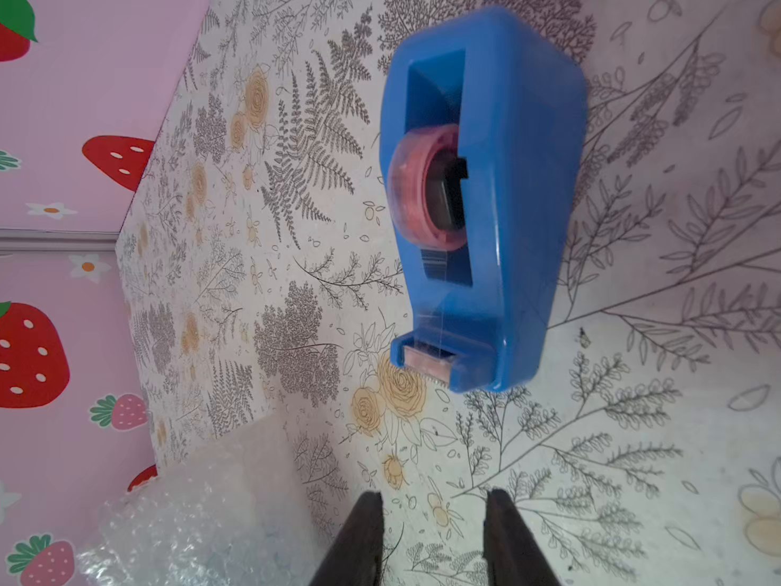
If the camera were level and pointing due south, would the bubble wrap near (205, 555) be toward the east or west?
east

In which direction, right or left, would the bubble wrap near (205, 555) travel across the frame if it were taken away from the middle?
left

